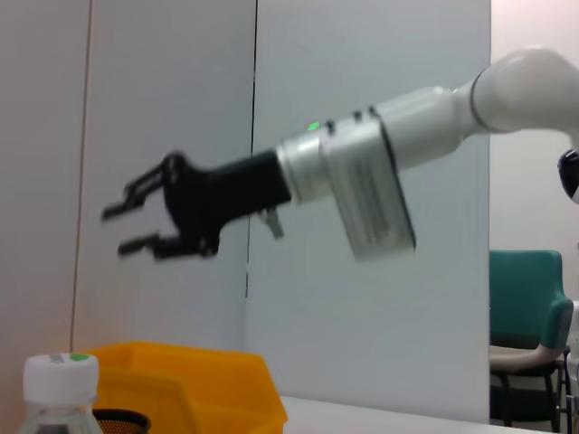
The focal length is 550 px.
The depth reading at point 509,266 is 180.6cm.
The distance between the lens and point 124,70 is 67.9cm.
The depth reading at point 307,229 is 93.2cm.
